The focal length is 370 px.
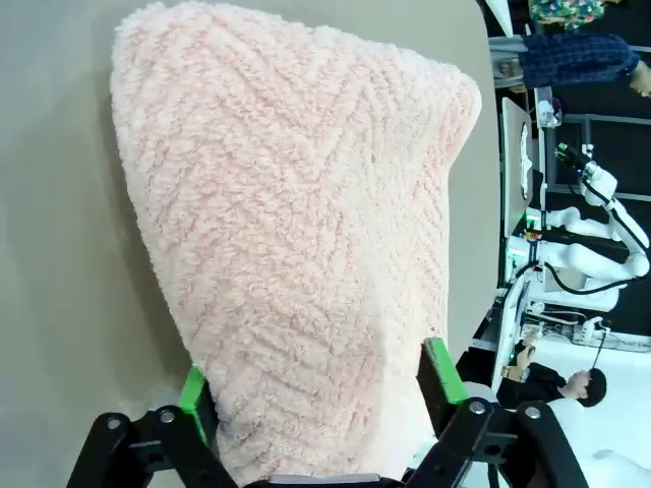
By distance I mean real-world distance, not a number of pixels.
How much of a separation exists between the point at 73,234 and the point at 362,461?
0.162m

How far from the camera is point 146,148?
0.099 meters

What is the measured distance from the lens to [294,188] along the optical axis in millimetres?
120

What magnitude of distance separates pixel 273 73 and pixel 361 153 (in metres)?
0.048

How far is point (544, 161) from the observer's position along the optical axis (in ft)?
10.385

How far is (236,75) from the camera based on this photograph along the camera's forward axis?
0.338ft

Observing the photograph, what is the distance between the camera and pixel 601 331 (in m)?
1.969

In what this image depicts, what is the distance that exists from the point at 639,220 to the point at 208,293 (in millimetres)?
4191

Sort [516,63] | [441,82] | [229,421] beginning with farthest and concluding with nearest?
[516,63] → [441,82] → [229,421]

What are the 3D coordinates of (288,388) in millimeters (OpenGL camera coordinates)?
(-13, -51, -130)

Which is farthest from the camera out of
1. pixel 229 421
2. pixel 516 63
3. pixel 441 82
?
pixel 516 63

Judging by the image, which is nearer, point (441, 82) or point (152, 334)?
point (152, 334)

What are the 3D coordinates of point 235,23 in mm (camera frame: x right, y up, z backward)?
(-28, 71, -98)

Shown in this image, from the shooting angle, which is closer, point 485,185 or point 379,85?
point 379,85

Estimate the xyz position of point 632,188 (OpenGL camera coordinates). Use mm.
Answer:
(3087, 614, -2749)

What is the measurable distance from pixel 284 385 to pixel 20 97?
137mm

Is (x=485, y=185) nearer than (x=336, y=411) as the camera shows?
No

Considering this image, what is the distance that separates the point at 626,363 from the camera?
8.533 ft

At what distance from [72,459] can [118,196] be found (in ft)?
0.338

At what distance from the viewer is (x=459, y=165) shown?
0.431 m

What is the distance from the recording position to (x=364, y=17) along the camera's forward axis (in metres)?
0.233

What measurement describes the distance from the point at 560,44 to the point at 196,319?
1.888 metres

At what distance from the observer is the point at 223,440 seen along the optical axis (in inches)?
5.14
